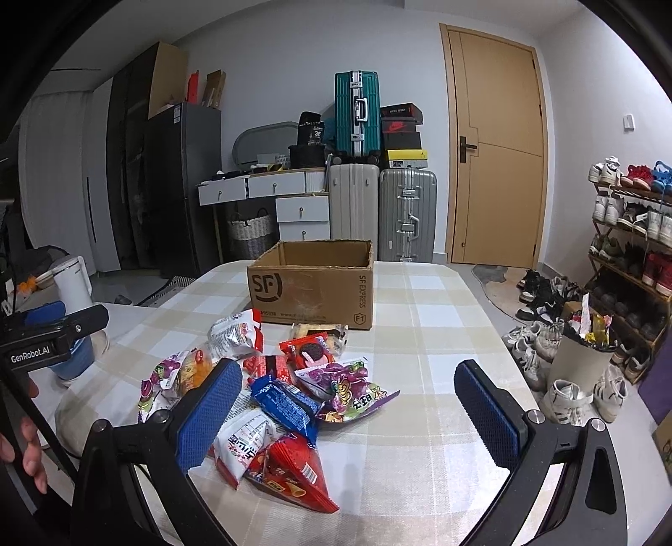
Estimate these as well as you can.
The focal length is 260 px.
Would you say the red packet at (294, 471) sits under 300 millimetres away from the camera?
yes

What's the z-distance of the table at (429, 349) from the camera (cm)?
about 36.3 centimetres

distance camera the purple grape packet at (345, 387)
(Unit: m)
about 0.263 metres

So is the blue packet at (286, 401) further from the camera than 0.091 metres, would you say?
yes

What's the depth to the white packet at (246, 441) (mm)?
about 179 millimetres

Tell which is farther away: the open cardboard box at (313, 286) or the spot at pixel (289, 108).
the spot at pixel (289, 108)

